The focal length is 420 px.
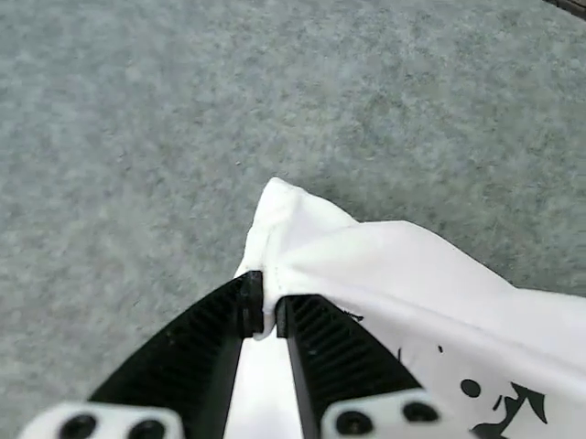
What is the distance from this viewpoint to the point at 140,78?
0.741 ft

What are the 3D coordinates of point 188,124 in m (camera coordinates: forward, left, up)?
(0.224, 0.051, 0.048)

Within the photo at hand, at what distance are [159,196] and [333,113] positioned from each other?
103 mm

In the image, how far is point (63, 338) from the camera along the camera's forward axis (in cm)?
21.2

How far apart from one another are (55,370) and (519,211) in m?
0.255

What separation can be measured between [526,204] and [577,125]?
54 millimetres

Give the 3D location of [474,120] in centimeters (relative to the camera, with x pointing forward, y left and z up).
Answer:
(22.9, -10.5, 5.2)

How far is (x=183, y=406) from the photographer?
0.260 feet

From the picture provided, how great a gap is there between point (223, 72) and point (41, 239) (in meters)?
0.130

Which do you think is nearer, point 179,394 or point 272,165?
point 179,394

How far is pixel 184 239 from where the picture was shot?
8.60 inches

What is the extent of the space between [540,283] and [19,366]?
0.893 ft

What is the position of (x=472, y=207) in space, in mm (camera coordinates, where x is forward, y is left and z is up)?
(224, -102, 4)

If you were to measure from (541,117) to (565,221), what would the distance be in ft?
0.191

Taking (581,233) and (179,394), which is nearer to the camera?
(179,394)

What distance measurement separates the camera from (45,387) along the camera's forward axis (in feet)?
0.687

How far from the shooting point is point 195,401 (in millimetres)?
81

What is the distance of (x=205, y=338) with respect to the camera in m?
0.100

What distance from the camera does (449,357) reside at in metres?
0.156

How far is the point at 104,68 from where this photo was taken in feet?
0.741

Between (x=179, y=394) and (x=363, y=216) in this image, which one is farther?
(x=363, y=216)
